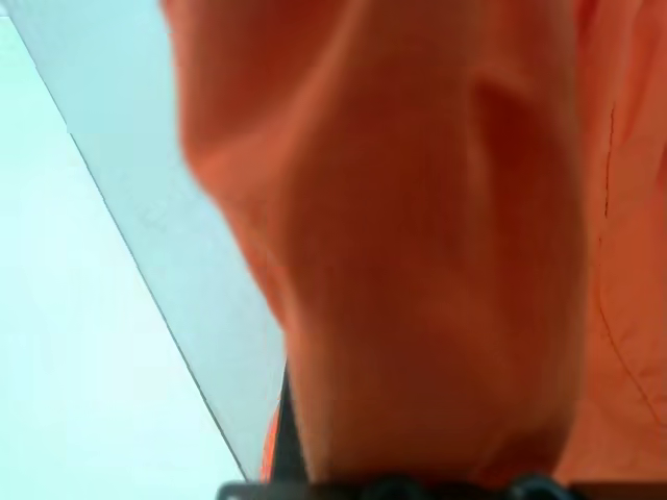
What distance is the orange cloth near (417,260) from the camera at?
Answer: Around 6.5 cm.
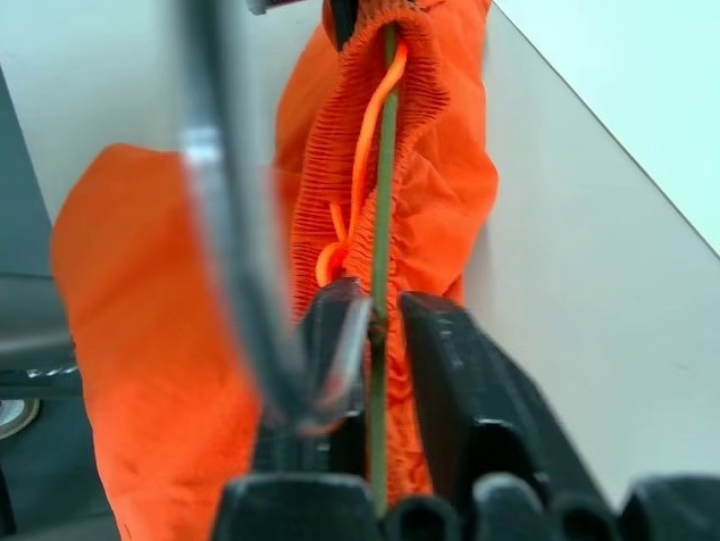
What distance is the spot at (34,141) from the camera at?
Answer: Around 31.0 cm.
